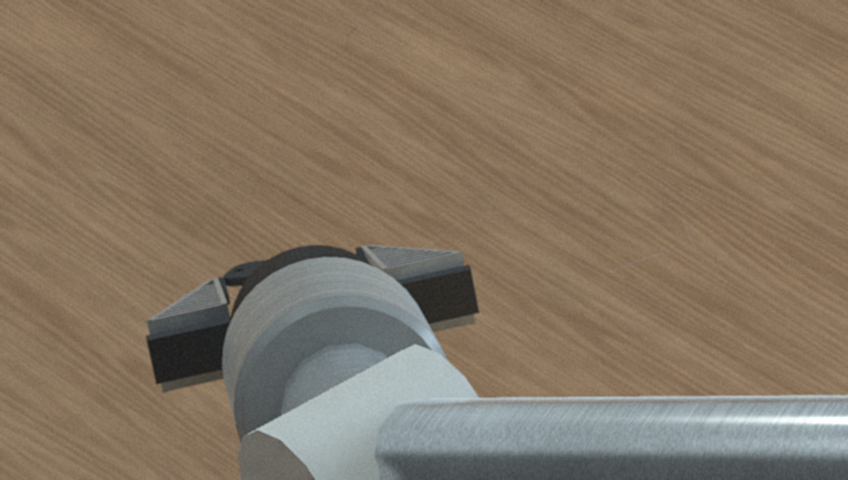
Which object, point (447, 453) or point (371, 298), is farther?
point (371, 298)

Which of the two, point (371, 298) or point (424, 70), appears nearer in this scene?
point (371, 298)

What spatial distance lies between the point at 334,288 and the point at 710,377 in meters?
0.65

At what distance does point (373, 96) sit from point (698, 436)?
97.1cm

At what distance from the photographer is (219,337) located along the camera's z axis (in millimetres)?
1028

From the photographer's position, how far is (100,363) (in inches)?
60.99

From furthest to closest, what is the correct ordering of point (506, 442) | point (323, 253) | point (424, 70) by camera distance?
point (424, 70)
point (323, 253)
point (506, 442)

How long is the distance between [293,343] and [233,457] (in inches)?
23.14

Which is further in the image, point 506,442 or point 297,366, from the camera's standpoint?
point 297,366

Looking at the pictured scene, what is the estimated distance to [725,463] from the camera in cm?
75.5

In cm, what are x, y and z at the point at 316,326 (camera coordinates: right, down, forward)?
(-3.4, 2.8, 92.2)

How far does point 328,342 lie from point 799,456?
0.22 meters

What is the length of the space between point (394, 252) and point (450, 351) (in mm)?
487

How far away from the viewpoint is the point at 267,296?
37.61 inches

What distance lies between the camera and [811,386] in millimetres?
1553

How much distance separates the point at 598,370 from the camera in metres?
1.56

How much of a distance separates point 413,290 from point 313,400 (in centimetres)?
18.7

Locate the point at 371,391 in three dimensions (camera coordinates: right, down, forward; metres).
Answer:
(-0.015, 0.045, 0.848)

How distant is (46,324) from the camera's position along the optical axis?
1.57 m

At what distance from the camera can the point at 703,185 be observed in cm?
167.0

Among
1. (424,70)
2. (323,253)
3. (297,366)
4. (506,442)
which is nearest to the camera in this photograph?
(506,442)

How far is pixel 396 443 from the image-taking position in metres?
0.83

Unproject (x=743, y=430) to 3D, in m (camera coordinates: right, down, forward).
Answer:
(0.084, 0.050, 0.756)
